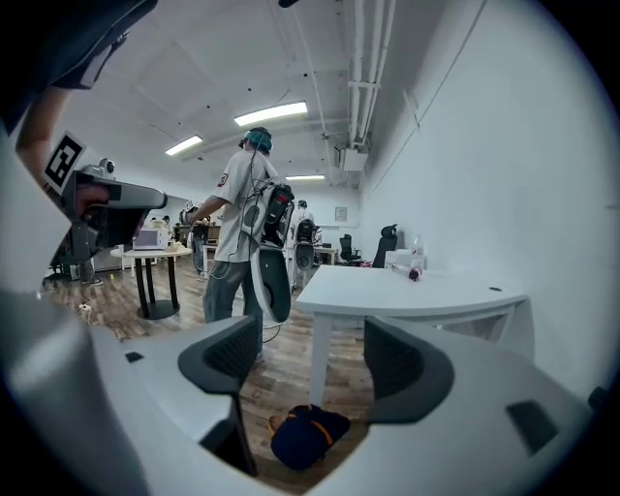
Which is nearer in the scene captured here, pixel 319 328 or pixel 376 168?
pixel 319 328

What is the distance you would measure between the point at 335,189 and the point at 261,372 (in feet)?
18.028

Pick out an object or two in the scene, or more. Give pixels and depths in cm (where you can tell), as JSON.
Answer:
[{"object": "backpack", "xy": [307, 436]}, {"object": "table", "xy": [407, 291], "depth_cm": 43.5}]

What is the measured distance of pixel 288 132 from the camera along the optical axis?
2.839 metres

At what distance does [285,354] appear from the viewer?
1.006 meters

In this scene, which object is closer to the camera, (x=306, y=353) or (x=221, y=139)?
(x=306, y=353)

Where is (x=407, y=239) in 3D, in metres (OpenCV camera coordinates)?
(1.130, -0.068, 1.504)

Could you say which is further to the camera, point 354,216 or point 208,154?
point 354,216

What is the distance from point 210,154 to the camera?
3.551 meters

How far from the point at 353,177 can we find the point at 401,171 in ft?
11.438

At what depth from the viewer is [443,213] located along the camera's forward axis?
86.6 cm

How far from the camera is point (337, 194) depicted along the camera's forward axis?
5.211 meters

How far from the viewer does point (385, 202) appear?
2.347 m

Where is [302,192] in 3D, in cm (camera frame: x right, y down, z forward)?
(-26.5, -204.9, 539.9)

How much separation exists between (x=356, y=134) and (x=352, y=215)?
317.2 cm

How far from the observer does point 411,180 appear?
4.443 ft

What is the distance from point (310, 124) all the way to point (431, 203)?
304.6 centimetres

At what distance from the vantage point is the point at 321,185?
5.272m
